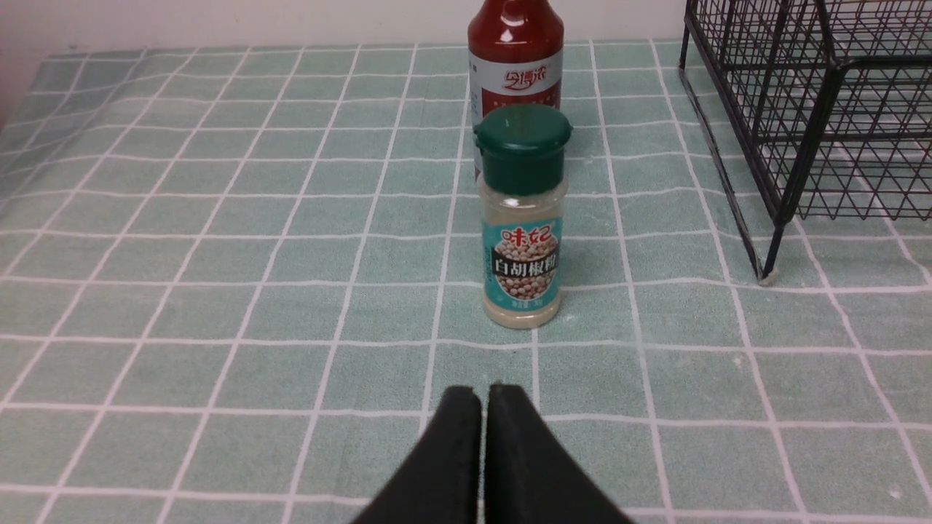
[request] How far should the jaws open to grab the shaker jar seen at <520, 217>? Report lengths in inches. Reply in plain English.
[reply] For the shaker jar seen at <520, 217>, the width is 1.3 in.
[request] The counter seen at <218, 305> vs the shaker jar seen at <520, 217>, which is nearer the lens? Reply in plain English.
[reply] Between the counter seen at <218, 305> and the shaker jar seen at <520, 217>, the one closer to the camera is the shaker jar.
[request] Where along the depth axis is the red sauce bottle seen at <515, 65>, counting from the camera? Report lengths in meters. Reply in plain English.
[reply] From the lens, the red sauce bottle seen at <515, 65> is about 0.333 m away.
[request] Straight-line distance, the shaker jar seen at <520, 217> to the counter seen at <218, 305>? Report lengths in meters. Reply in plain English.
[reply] The real-world distance between the shaker jar seen at <520, 217> and the counter seen at <218, 305> is approximately 0.170 m.
